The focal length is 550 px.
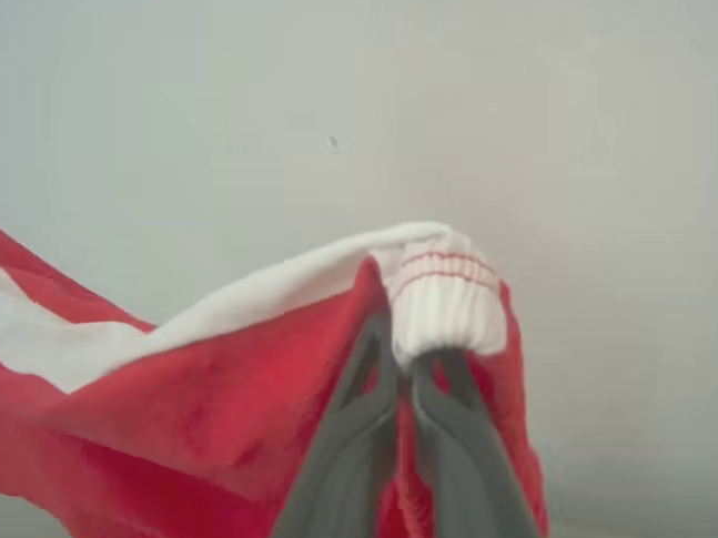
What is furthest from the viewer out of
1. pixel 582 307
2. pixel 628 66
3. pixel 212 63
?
pixel 212 63

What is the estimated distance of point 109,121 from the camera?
1.907ft

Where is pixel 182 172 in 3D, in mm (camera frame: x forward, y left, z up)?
(553, 168, 92)

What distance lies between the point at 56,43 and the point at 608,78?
20.63 inches

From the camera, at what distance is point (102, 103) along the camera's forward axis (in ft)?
1.887

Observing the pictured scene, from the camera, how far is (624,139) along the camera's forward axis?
0.315 m

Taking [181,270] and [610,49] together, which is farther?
[181,270]

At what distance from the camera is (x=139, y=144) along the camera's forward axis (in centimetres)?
57.2

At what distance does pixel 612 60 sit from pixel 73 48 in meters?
0.499

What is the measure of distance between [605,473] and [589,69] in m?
0.310

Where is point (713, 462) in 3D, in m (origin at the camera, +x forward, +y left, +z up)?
(0.356, -0.258, -0.140)

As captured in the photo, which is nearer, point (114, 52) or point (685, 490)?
point (685, 490)

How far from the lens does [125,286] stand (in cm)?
69.0

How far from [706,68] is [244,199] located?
38.0cm

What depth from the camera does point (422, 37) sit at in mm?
366

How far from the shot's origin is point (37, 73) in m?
0.609

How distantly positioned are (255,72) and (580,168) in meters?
0.269

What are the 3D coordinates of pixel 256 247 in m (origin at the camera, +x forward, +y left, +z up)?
(0.537, 0.096, 0.020)

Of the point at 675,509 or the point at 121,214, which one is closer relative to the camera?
the point at 675,509

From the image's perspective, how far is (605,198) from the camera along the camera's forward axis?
334 mm

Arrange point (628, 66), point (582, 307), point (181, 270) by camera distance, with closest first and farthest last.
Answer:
point (628, 66)
point (582, 307)
point (181, 270)

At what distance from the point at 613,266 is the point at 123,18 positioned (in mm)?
464

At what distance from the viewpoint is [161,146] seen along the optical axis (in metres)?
0.555
